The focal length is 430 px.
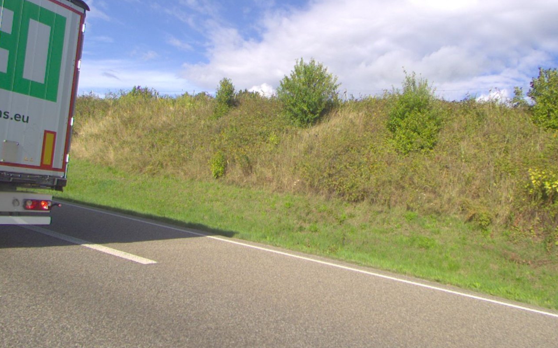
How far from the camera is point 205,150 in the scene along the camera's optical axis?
21541 mm

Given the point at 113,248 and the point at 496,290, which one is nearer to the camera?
the point at 113,248

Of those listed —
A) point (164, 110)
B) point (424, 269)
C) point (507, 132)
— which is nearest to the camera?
point (424, 269)

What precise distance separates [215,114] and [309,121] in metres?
6.09

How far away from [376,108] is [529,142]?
26.3 feet

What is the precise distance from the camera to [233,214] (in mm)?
16784

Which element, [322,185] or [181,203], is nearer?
[322,185]

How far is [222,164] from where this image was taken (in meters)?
20.1

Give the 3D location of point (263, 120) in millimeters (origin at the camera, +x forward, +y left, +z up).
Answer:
(23825, 851, 2792)

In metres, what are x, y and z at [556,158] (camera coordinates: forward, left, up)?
(14.99, -9.71, 0.54)

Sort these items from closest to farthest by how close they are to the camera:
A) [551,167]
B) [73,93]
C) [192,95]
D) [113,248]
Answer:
[73,93]
[113,248]
[551,167]
[192,95]

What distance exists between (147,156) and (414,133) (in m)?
13.9

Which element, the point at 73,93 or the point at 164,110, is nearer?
the point at 73,93

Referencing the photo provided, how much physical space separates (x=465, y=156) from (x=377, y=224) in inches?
184

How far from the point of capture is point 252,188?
1876cm

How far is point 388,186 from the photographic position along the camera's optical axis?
51.0ft

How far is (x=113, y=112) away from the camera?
1299 inches

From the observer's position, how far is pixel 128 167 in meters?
23.2

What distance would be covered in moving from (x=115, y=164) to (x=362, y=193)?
47.5 ft

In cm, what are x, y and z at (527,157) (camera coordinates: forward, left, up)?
(1545, -898, 57)

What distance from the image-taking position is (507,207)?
535 inches

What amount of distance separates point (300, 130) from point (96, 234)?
15134mm

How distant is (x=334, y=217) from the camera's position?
1547 centimetres
